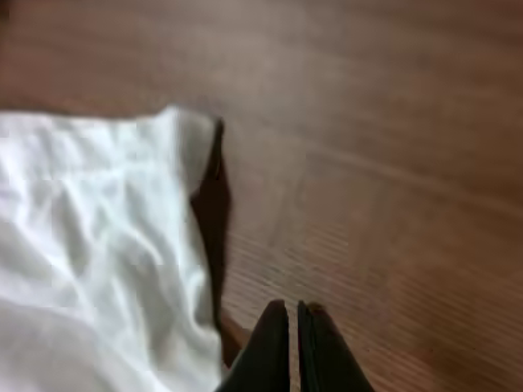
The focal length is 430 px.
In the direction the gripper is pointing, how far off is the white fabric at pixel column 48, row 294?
Around 6.2cm forward.
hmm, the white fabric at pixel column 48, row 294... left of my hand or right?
My answer: left.
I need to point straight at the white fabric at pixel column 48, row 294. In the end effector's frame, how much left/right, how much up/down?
The gripper should go 10.2cm left and 4.8cm down.
